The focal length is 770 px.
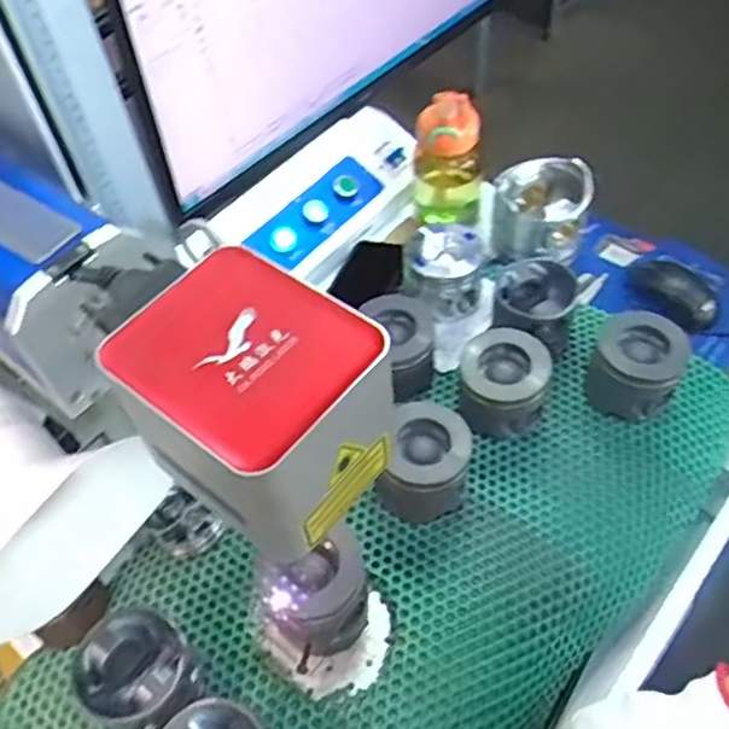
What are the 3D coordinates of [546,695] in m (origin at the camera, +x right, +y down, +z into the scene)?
(0.162, 0.295, 0.691)

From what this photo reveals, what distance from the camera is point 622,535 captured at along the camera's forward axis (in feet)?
2.490

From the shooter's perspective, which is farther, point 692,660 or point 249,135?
point 692,660

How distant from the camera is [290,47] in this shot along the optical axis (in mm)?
748

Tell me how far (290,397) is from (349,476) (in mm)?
63

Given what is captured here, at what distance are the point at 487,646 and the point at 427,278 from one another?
0.394 metres

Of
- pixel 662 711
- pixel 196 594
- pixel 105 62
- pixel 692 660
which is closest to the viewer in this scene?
pixel 662 711

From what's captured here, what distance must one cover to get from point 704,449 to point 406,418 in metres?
0.341

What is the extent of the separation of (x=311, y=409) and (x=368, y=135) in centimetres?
83.6

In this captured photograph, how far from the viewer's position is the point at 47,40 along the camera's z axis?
1.716ft

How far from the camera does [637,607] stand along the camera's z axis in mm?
757

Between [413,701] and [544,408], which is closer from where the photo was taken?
[413,701]

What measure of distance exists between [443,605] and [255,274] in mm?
420

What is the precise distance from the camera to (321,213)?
1.008m

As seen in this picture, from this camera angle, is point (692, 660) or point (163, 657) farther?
point (692, 660)

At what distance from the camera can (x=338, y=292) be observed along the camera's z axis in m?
1.013

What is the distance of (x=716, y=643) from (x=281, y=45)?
132.6 centimetres

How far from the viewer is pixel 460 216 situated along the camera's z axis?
3.622ft

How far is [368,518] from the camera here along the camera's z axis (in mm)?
756

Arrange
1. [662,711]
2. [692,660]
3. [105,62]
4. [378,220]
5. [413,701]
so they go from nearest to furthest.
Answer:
[662,711] < [105,62] < [413,701] < [378,220] < [692,660]

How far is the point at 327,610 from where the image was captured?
0.657 metres

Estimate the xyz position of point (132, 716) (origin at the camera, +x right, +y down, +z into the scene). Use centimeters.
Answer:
(-17.7, 26.8, 59.1)

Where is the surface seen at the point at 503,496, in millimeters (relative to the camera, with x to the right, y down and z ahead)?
(138, 131, 769)
